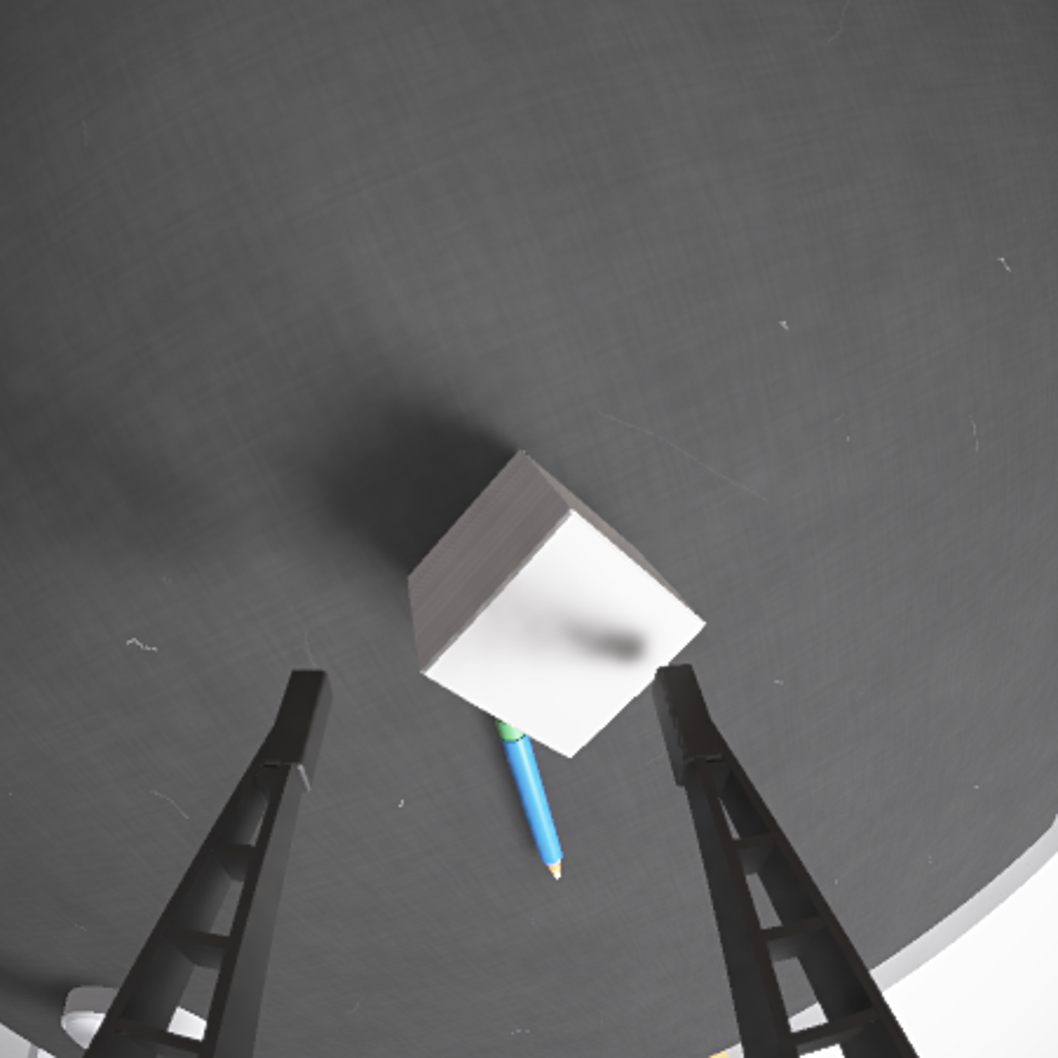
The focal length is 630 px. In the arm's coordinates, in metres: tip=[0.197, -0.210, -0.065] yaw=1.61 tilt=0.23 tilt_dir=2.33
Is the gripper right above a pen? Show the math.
Pen: at (531, 794)
Spot straight below the gripper: (491, 683)
Gap right in the picture: about 0.018 m
Gap up in the picture: about -0.075 m
Picture right, in the arm's axes = (cos(yaw), sin(yaw)) = (cos(1.61), sin(1.61)) = (-0.039, 0.999)
Picture up, in the arm's axes = (-sin(yaw), cos(yaw)) = (-0.999, -0.039)
Move = gap right * picture right + gap up * picture up = 0.018 * (-0.039, 0.999) + (-0.075) * (-0.999, -0.039) = (0.074, 0.021) m
Goal = tip + move = (0.197, -0.210) + (0.074, 0.021) = (0.271, -0.189) m
Length of the move = sqrt(0.074^2 + 0.021^2) = 0.077 m
Lined up (within 0.02 m)? 0.077 >= 0.02, so no
